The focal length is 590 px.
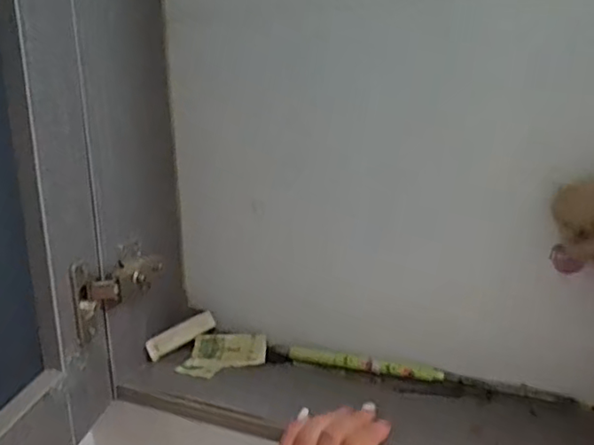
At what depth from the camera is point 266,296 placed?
610mm

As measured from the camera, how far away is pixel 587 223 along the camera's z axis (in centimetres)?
36.4

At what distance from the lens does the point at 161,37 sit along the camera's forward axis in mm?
484

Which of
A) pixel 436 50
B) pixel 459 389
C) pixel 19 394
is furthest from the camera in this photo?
pixel 436 50

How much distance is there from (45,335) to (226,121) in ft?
0.874

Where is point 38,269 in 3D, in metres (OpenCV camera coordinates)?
(-0.165, 0.030, 0.374)

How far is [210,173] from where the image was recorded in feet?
1.806

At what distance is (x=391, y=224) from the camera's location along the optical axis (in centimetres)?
71.2

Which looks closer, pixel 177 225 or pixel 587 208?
pixel 587 208

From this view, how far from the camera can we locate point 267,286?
2.011 ft

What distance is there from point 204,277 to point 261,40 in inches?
9.41

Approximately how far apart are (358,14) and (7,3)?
15.47 inches

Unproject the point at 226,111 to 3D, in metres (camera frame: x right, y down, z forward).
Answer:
(-0.068, -0.107, 0.567)

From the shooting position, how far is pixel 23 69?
0.338 metres

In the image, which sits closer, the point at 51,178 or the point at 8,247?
the point at 8,247

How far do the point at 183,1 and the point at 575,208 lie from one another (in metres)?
0.349

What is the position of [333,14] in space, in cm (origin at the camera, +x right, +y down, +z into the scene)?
(3.9, -21.8, 61.7)

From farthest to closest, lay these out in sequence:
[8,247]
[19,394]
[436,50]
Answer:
1. [436,50]
2. [19,394]
3. [8,247]

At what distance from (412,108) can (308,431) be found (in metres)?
0.421

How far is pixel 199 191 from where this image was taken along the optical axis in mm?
542

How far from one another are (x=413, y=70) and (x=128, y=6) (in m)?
0.346

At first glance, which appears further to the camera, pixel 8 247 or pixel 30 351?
pixel 30 351

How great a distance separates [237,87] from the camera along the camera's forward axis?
570 millimetres
